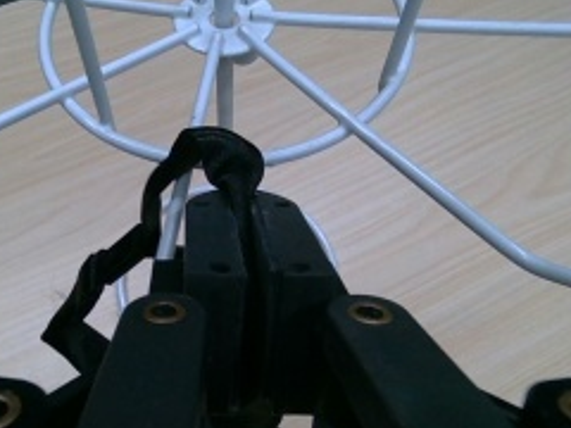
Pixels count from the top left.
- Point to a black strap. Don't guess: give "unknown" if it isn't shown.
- (222, 162)
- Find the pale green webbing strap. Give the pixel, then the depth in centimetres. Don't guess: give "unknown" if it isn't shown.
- unknown
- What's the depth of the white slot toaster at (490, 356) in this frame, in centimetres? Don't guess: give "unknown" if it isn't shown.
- unknown
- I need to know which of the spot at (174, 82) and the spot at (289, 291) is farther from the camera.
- the spot at (174, 82)
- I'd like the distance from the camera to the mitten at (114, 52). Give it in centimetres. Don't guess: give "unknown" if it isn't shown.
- unknown
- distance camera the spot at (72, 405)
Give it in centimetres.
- 7 cm
